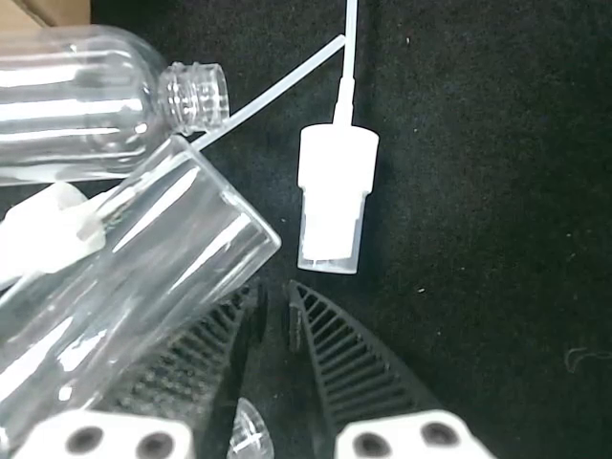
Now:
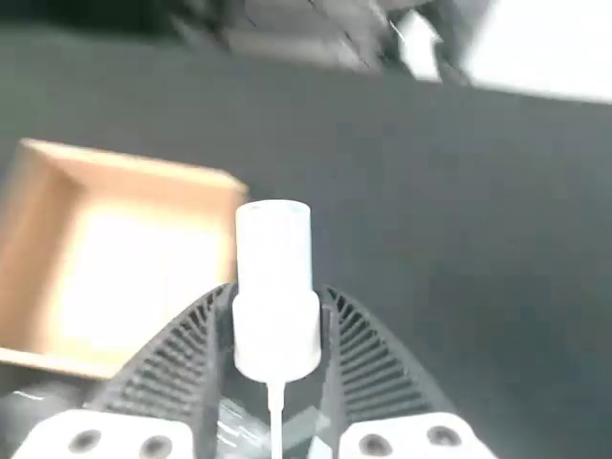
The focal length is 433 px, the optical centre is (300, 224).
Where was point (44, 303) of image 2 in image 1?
out of view
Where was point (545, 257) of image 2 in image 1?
out of view
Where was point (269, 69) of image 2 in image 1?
out of view
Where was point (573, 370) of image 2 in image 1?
out of view
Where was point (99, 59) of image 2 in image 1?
out of view
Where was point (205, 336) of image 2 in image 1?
on the gripper
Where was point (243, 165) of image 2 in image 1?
out of view
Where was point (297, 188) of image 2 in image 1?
out of view
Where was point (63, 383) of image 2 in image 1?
out of view
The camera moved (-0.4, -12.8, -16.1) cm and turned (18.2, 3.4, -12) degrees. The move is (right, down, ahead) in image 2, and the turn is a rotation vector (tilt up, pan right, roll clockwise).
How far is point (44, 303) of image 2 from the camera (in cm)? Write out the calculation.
In image 1: out of view, so can't triangulate
Depth by eye ≈ 32.9 cm
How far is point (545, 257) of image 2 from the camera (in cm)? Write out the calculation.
In image 1: out of view, so can't triangulate
Depth by eye ≈ 36.3 cm
